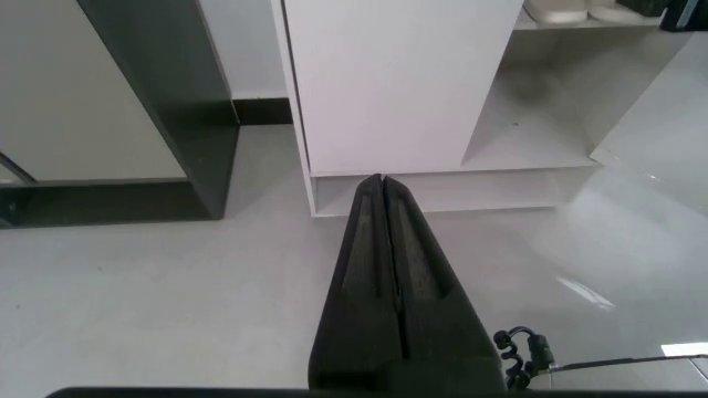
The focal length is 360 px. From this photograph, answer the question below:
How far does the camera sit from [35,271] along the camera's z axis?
0.603 metres

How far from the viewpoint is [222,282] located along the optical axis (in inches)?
23.39

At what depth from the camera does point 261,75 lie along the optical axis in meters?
0.696

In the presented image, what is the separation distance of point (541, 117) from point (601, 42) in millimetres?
127

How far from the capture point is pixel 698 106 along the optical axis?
42.8 centimetres

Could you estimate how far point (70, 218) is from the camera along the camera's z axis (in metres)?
0.631

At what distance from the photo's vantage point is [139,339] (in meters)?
0.546

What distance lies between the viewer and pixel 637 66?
1.486 ft

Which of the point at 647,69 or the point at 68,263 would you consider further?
the point at 68,263

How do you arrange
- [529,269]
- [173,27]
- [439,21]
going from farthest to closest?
[529,269], [173,27], [439,21]

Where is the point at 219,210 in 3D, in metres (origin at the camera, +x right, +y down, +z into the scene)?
(-0.230, 0.013, 0.637)

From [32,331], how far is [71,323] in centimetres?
5.5

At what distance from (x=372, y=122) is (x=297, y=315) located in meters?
0.317

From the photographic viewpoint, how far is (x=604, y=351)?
0.536 metres

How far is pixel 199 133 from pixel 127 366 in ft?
1.187

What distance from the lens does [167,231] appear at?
0.641 m

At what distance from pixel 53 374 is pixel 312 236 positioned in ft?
1.394

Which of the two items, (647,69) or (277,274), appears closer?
(647,69)

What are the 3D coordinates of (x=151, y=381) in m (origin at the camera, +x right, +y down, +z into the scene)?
(-0.286, 0.257, 0.517)

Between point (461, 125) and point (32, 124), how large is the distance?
0.534 metres

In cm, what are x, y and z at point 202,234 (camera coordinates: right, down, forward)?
(-26.0, 5.6, 64.0)

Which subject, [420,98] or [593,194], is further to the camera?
[593,194]

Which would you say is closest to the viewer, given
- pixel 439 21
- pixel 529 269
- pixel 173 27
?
pixel 439 21
